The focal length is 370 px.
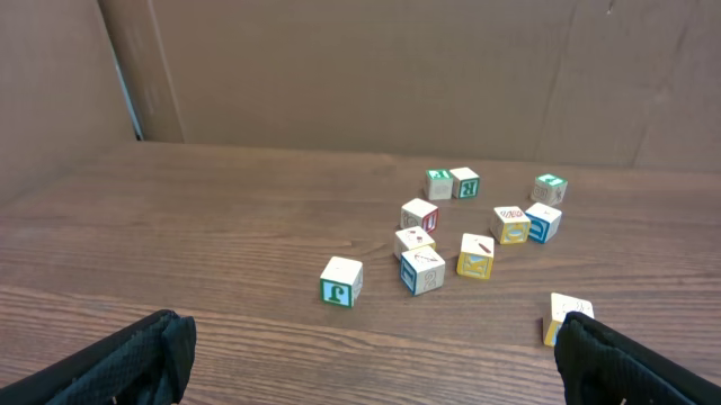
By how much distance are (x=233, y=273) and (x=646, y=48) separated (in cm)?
59.9

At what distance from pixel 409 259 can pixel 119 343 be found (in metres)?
0.28

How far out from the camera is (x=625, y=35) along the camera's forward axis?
19.22 inches

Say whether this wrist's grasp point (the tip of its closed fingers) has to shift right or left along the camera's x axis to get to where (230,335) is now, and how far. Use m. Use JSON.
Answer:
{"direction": "left", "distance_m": 0.107}

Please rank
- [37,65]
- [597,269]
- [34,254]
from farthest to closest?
[37,65], [34,254], [597,269]

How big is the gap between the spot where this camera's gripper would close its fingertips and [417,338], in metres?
0.22

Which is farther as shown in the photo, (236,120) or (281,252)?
(236,120)

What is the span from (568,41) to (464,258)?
1.215 feet

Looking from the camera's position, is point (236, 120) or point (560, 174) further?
point (236, 120)

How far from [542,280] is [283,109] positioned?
499 mm

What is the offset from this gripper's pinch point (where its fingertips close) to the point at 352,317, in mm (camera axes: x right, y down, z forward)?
(-8, 64, 218)

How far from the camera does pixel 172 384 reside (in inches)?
3.42

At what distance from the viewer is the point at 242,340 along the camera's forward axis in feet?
0.96

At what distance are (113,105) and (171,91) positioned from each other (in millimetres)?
111

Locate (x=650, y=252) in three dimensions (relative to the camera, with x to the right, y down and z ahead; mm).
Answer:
(309, 52, 389)

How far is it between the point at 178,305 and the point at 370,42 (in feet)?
1.48

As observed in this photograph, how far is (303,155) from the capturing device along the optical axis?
24.58 inches

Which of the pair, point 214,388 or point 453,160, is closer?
point 214,388

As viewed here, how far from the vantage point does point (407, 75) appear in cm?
57.5

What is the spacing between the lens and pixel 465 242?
0.36 m

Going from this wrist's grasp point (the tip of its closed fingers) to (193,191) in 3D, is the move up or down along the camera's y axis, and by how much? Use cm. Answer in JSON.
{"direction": "up", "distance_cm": 5.1}

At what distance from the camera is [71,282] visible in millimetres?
351

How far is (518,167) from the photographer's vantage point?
1.895 ft

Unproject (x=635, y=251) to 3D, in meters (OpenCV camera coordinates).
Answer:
(0.295, 0.051, 0.391)

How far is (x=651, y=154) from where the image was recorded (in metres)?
0.56

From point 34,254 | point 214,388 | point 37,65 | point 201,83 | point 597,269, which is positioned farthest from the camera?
point 201,83

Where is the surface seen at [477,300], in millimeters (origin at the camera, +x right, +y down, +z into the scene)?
(103, 87, 330)
